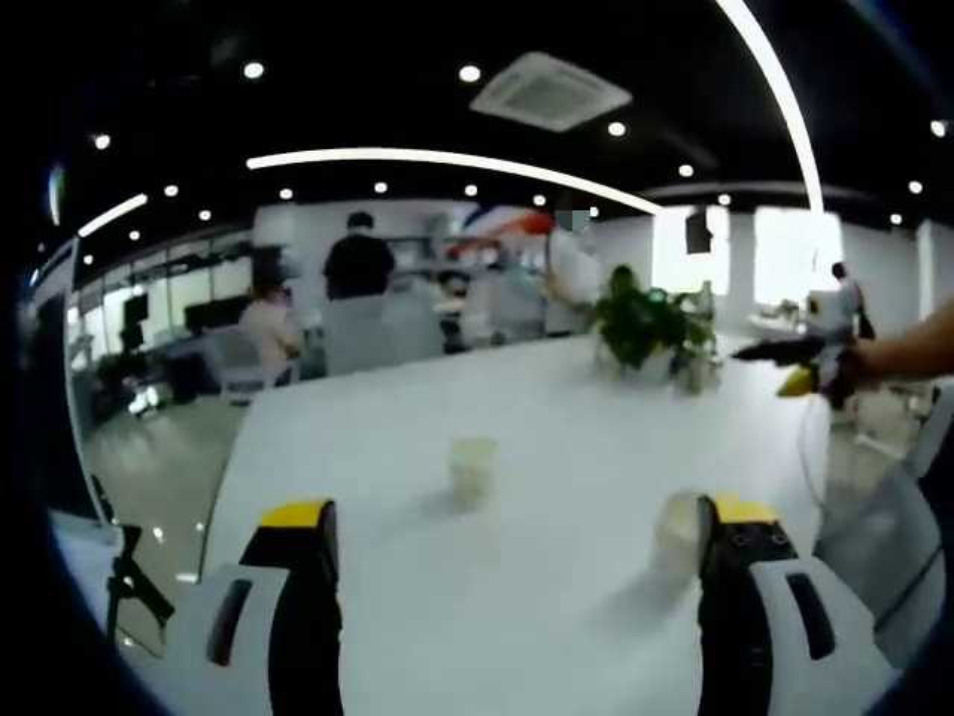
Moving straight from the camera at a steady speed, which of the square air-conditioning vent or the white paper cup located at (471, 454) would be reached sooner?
The white paper cup

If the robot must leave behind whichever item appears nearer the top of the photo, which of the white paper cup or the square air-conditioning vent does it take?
The white paper cup

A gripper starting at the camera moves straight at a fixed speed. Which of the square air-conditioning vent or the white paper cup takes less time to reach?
The white paper cup

